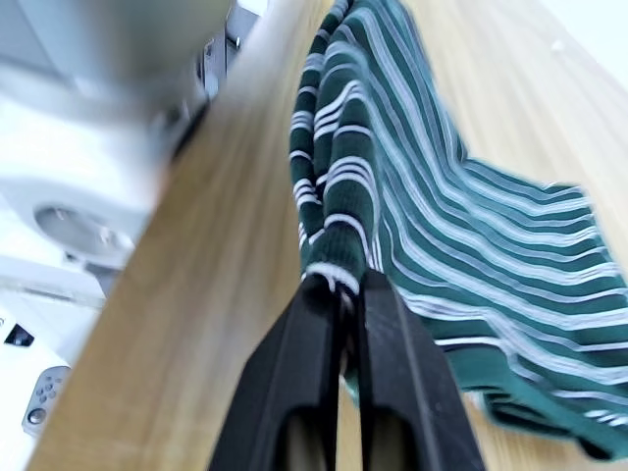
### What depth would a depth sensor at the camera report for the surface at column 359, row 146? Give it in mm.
105

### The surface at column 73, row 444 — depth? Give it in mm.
88

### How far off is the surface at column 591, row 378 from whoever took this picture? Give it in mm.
162

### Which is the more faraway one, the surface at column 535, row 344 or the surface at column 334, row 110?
surface at column 535, row 344

